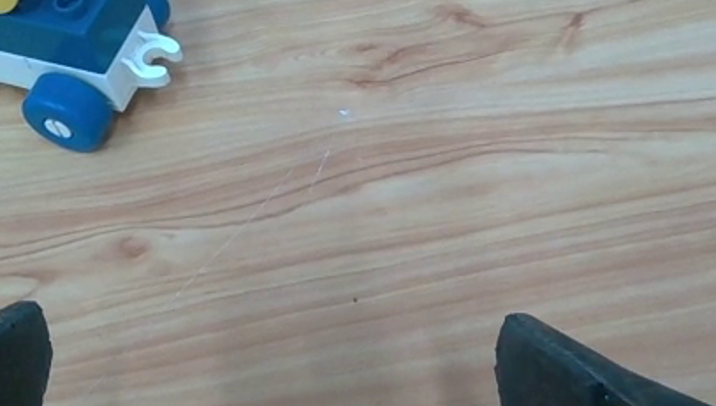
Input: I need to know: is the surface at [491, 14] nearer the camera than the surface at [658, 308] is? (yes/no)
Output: No
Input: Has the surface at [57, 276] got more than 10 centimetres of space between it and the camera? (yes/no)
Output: Yes
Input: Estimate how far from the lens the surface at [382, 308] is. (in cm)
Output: 22.0 centimetres
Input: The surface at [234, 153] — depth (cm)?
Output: 25.0 centimetres
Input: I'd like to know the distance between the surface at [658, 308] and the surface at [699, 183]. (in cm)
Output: 4.5 centimetres
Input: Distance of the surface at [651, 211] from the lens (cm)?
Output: 23.3 centimetres
